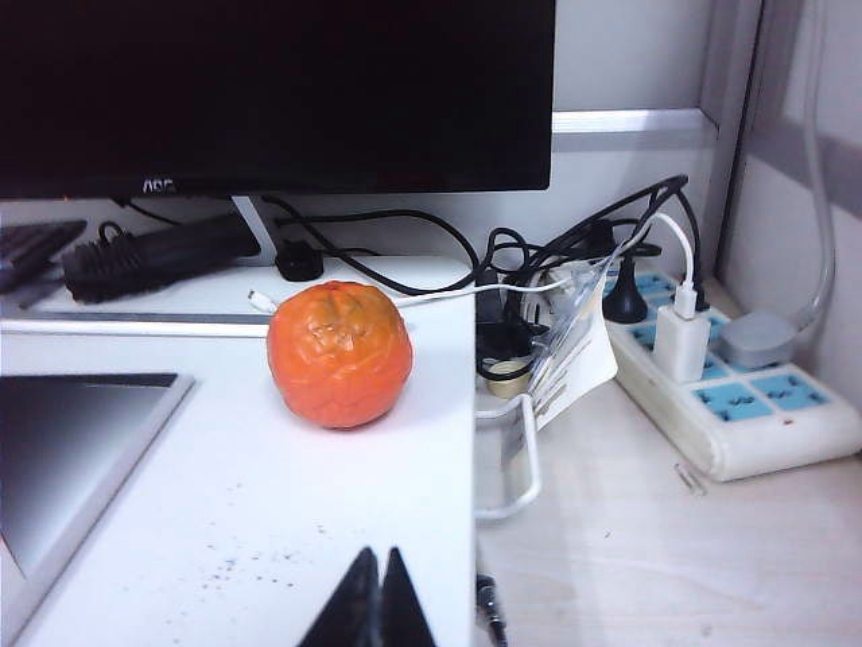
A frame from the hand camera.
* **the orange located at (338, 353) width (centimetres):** 7.0
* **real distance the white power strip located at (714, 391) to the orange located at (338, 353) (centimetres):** 23.8
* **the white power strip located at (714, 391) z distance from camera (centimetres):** 38.0
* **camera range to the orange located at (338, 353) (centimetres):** 28.9
